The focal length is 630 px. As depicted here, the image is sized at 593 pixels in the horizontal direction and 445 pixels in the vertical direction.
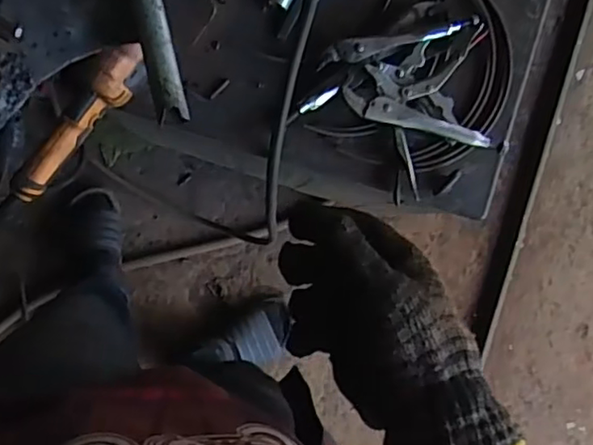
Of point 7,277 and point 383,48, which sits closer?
point 383,48

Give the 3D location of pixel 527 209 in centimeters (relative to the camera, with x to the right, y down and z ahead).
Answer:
(45.5, -2.6, 124.6)

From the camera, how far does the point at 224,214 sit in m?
1.214

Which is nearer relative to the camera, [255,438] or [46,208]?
[255,438]

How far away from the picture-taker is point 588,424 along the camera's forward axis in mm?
1316

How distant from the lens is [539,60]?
4.238ft

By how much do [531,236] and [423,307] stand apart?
1.021 meters

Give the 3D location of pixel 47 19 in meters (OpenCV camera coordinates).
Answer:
(-0.144, -0.117, 0.365)

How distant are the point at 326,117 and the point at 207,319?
2.099 feet

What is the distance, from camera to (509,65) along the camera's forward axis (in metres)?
0.711

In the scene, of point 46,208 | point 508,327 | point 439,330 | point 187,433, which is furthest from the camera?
point 508,327

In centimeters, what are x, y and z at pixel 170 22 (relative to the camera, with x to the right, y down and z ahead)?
(-7.3, -11.6, 36.7)

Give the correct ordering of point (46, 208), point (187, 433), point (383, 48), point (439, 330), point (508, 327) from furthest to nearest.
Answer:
1. point (508, 327)
2. point (46, 208)
3. point (383, 48)
4. point (439, 330)
5. point (187, 433)

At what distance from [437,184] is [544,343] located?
2.371 ft

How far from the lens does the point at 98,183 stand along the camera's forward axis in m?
1.147

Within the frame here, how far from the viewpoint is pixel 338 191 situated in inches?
47.00

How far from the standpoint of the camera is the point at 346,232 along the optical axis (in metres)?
0.372

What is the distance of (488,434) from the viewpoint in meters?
0.337

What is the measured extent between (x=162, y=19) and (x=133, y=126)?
73.2 centimetres

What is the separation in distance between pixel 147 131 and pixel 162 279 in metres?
0.298

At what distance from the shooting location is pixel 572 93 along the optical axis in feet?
4.251

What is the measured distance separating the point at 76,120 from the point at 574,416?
45.54 inches

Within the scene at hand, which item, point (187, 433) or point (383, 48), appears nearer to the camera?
point (187, 433)
